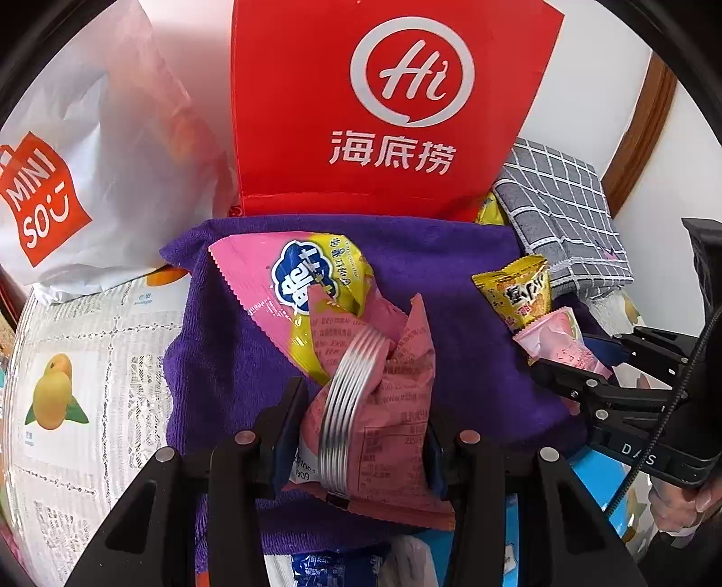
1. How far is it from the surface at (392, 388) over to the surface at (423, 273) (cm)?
The surface at (392, 388) and the surface at (423, 273) sit about 16.3 cm from each other.
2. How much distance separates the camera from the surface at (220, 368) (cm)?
The z-distance from the camera to the surface at (220, 368) is 14.4 cm.
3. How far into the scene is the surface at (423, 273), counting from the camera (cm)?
The surface at (423, 273) has a depth from the camera of 22.6 cm.
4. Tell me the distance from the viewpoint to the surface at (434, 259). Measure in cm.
In camera coordinates, the surface at (434, 259) has a depth of 23.5 cm.
